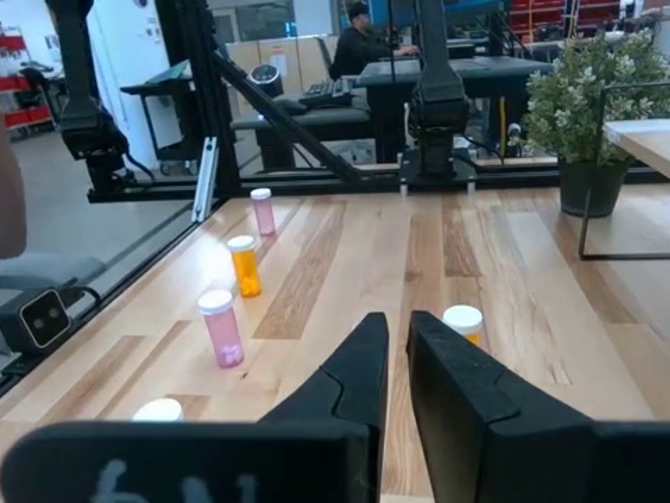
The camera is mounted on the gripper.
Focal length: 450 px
viewer distance to the point at (536, 109):
549 mm
the point at (341, 397) range from camera:
64 mm
the point at (91, 344) depth (from camera):
440 mm
distance from the point at (485, 309) to the point at (91, 344):
377 mm
straight-line distance the point at (341, 397) to the point at (536, 109):
581 mm
measured depth of the point at (624, 50):
489 mm
3D distance between the point at (624, 50) and the point at (143, 111):
4374 mm
